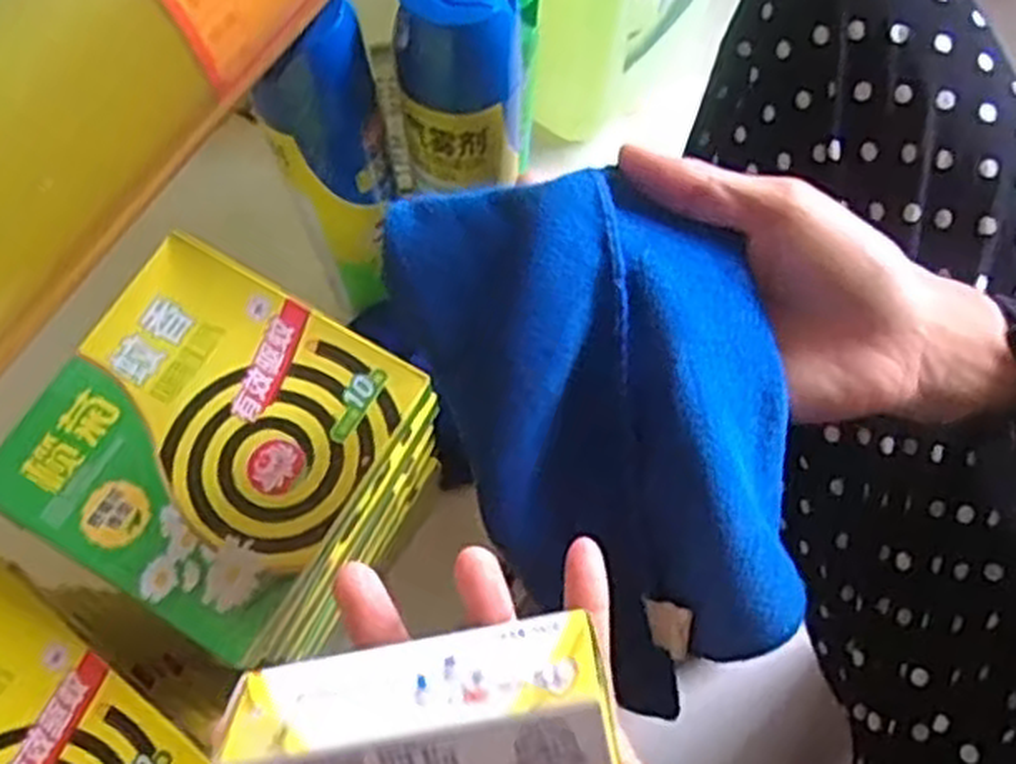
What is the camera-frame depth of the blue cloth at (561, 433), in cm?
31.5
